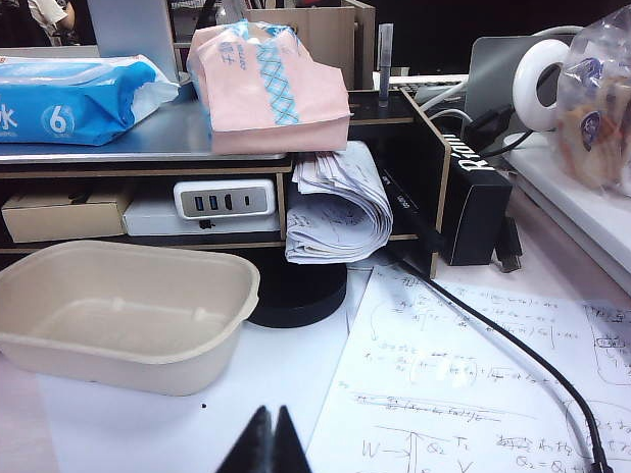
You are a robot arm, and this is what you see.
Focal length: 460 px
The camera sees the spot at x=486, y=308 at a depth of 37.4 centimeters.
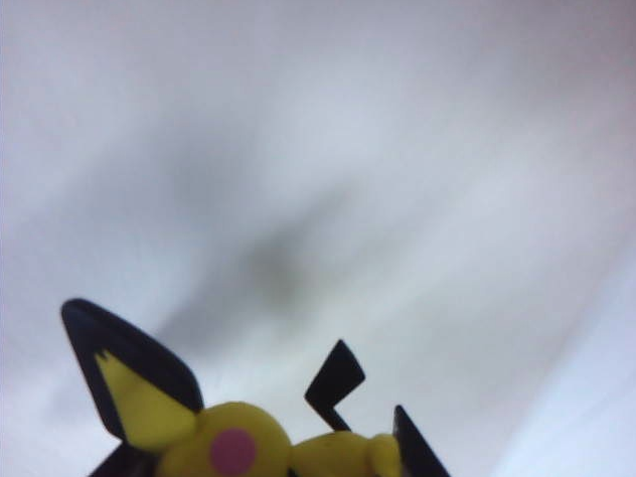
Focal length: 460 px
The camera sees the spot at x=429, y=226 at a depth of 12.2 centimeters.
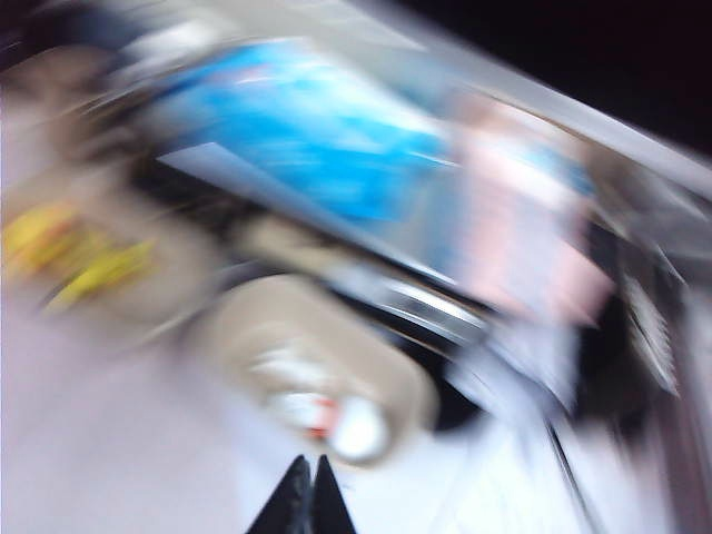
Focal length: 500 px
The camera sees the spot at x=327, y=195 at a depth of 40.5 centimeters.
